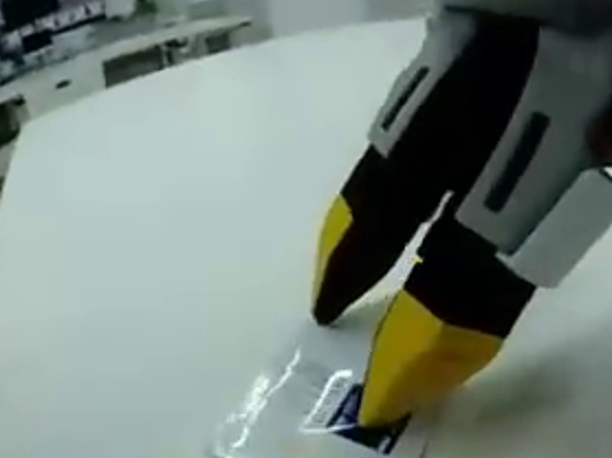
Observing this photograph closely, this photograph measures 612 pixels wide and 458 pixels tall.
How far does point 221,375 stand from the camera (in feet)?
0.541

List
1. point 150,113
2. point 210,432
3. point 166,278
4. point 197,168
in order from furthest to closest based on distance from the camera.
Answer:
point 150,113 → point 197,168 → point 166,278 → point 210,432

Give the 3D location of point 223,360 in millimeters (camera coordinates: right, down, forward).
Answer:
(-33, 49, 171)

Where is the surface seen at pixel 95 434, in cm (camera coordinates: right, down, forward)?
(-8.1, 7.1, 14.7)

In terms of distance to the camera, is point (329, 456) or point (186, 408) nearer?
point (329, 456)

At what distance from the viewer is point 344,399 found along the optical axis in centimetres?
14.6

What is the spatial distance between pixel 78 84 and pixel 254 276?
7.017ft

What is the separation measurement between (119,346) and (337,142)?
22.7 centimetres

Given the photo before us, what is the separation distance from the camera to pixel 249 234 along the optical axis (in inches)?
9.86

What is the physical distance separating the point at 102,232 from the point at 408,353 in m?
0.237

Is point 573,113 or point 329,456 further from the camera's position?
point 329,456

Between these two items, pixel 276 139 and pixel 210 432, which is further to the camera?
pixel 276 139

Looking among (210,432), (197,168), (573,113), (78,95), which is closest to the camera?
(573,113)

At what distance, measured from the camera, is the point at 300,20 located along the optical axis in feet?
8.660

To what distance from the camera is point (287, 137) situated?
0.377 m

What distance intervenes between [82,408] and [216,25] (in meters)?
2.600

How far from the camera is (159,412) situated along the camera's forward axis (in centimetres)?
15.3

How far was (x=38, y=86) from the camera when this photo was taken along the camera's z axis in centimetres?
186.8

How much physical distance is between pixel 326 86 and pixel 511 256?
1.480 feet

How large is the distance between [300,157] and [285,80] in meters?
0.281

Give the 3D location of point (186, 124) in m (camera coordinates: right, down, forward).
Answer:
(-0.128, -0.109, 0.471)

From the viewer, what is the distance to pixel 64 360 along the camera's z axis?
0.185m

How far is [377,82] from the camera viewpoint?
50.8 cm
